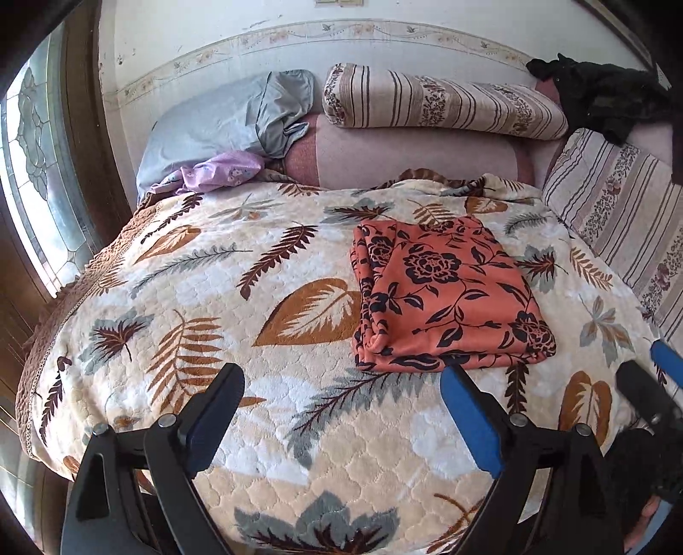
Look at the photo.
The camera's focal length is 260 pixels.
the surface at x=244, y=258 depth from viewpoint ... 42.3 cm
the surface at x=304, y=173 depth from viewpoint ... 66.9 cm
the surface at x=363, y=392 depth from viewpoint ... 23.7 cm
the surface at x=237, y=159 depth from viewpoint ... 59.4 cm
